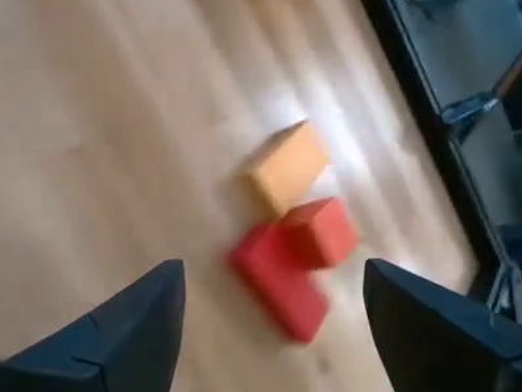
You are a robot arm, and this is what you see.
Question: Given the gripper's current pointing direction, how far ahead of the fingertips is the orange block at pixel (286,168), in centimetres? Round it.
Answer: 13 cm

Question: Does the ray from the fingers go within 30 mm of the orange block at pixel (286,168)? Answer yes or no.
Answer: yes

